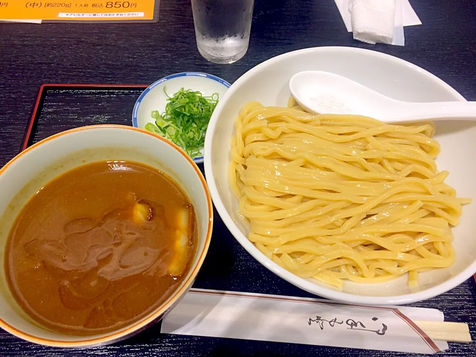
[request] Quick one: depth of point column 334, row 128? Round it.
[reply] 31 cm
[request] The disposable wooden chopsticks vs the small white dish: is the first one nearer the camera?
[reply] Yes
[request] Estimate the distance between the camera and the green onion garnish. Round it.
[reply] 36 cm
